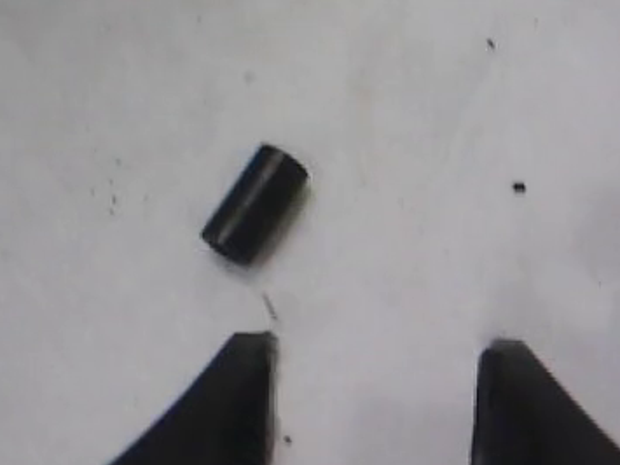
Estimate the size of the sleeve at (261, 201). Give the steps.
Actual size ≈ 3.7 cm
Endpoints: (224, 256), (293, 155)
Size in pixels = √((293 − 224)² + (256 − 155)²) = 122 px
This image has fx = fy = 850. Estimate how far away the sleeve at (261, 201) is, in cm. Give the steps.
Distance = focal length × actual size / size in pixels = 850 × 3.7 / 122 = 25.8 cm
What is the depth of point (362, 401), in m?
0.253
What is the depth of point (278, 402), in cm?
25.1
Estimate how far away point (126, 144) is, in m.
0.270
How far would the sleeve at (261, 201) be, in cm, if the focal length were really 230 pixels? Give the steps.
Distance = focal length × actual size / size in pixels = 230 × 3.7 / 122 = 7.0 cm
